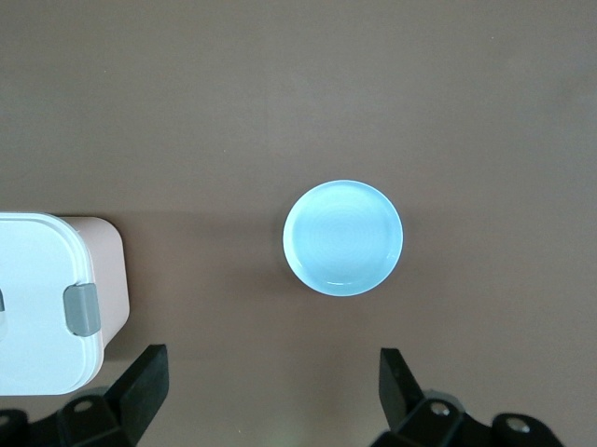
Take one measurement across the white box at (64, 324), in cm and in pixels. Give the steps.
True size ≈ 22.7 cm
Edges: (64, 218), (64, 393)
Apparent size = 393 - 218 = 175 px
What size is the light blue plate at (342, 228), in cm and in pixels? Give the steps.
True size ≈ 18.5 cm
Edges: (283, 237), (402, 237)
Apparent size = 402 - 283 = 119 px
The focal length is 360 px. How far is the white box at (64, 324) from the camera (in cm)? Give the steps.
Distance = focal length × true size / apparent size = 360 × 22.7 / 175 = 46.7 cm
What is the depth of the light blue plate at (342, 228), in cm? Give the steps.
Distance = focal length × true size / apparent size = 360 × 18.5 / 119 = 56.0 cm
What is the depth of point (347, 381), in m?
0.62
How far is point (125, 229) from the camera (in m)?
0.58
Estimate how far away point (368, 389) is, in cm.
62.2
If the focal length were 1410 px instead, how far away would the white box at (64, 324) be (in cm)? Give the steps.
Distance = focal length × true size / apparent size = 1410 × 22.7 / 175 = 182.9 cm
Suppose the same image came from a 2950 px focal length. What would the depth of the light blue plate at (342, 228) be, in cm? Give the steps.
Distance = focal length × true size / apparent size = 2950 × 18.5 / 119 = 458.6 cm
